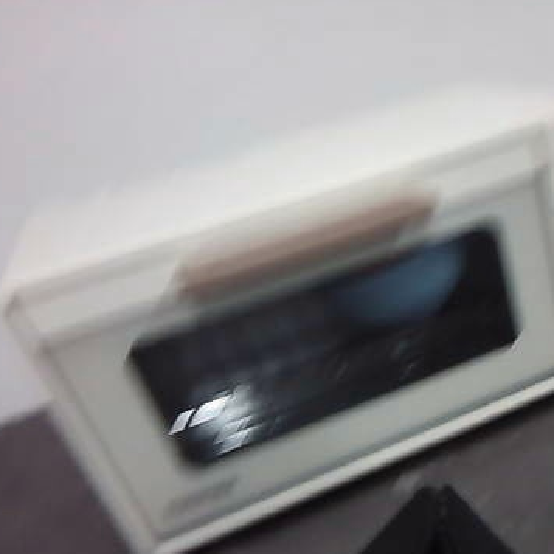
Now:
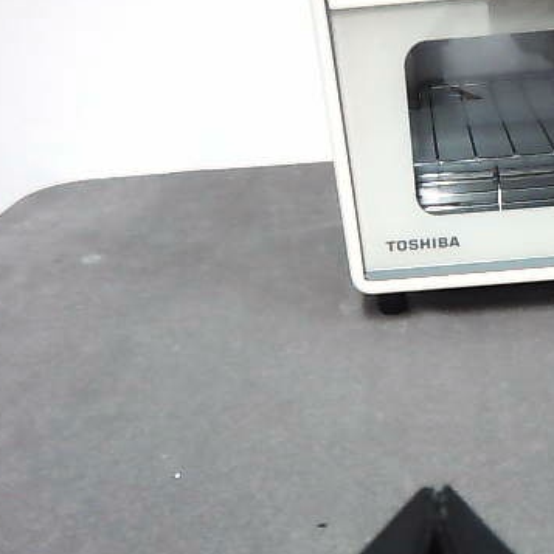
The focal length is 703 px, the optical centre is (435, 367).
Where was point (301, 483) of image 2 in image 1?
out of view
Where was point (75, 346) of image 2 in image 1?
out of view
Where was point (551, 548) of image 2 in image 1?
out of view
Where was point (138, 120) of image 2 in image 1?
out of view
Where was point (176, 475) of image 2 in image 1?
out of view
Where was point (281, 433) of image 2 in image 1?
out of view
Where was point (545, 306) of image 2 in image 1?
[337, 501]
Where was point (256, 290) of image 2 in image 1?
out of view
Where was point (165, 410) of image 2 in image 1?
out of view
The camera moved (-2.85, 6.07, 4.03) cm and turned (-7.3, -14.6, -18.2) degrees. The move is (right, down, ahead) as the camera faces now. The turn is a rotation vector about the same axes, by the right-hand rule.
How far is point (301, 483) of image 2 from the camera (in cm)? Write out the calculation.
In image 1: out of view, so can't triangulate
Depth: about 31.3 cm
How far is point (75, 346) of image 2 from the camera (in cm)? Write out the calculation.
In image 1: out of view, so can't triangulate
Depth: about 43.2 cm
